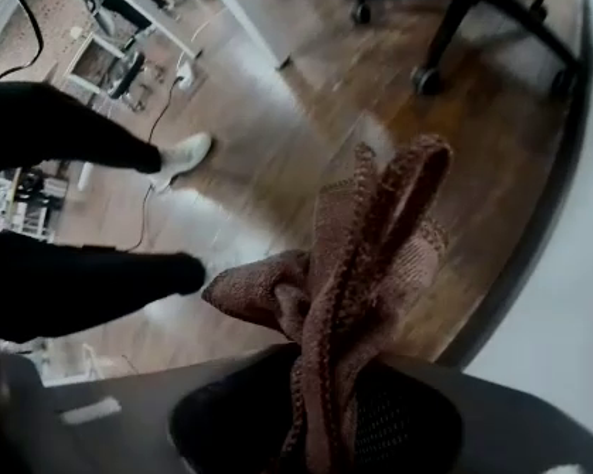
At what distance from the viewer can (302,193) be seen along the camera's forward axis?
49.2 centimetres

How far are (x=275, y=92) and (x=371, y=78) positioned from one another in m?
0.29

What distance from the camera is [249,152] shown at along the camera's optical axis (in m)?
0.57

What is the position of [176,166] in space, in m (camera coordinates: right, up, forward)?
(-0.369, 0.216, 0.611)

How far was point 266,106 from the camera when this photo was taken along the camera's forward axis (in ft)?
1.96

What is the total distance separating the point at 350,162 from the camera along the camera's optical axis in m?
0.47

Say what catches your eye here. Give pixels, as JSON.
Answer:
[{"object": "pinkish-brown cloth", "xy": [354, 261]}]

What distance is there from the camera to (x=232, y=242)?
530 millimetres

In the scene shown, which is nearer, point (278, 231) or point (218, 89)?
point (278, 231)

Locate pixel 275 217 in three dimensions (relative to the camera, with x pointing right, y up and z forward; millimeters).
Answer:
(-50, 47, 503)

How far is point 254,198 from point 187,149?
0.947ft

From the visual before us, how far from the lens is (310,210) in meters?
0.47

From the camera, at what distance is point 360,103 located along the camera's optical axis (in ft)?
1.62

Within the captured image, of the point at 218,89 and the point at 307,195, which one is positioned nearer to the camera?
the point at 307,195

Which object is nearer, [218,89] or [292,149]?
[292,149]

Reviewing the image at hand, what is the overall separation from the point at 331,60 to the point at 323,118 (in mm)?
249

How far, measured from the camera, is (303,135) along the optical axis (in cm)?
52.7

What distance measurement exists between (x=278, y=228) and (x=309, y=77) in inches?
18.80
